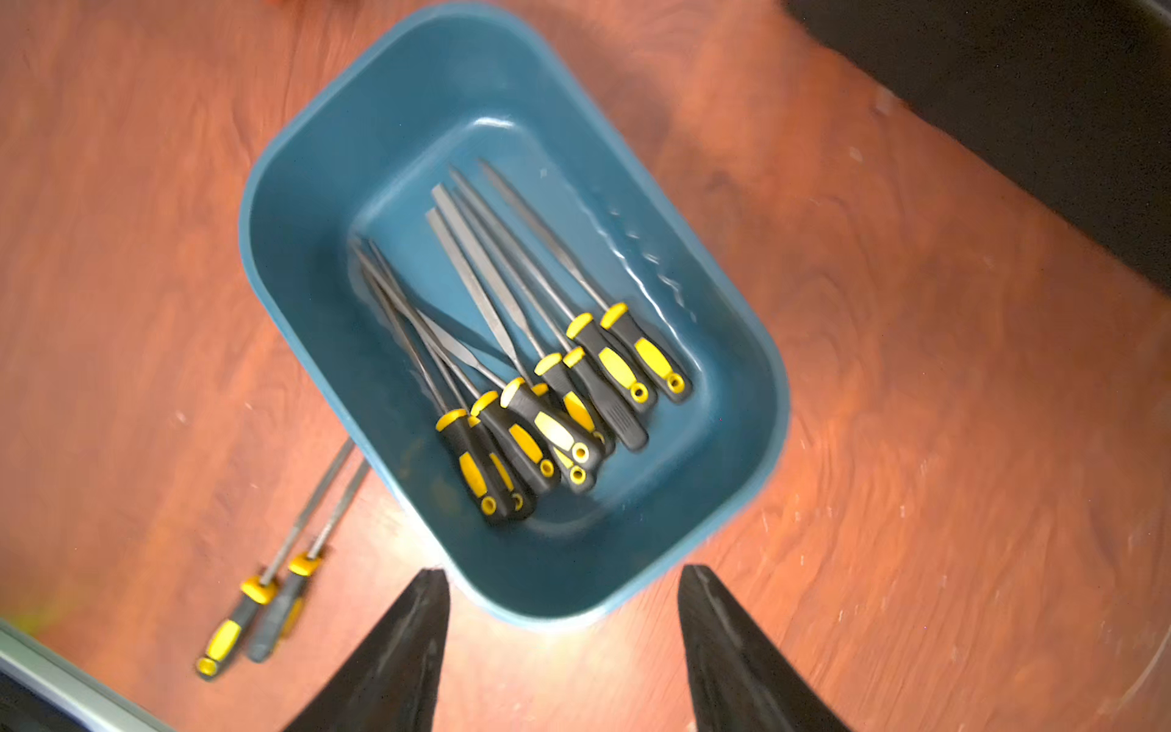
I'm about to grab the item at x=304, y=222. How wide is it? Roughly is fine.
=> 0.17 m
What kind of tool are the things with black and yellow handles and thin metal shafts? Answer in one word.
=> Files
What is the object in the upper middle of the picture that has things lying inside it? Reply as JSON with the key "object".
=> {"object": "bin"}
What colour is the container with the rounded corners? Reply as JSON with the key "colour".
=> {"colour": "blue"}
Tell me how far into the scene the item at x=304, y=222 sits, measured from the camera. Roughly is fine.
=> 0.22 m
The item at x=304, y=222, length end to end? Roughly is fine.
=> 0.25 m
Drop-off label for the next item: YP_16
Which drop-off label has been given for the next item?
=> The drop-off label for the next item is YP_16.
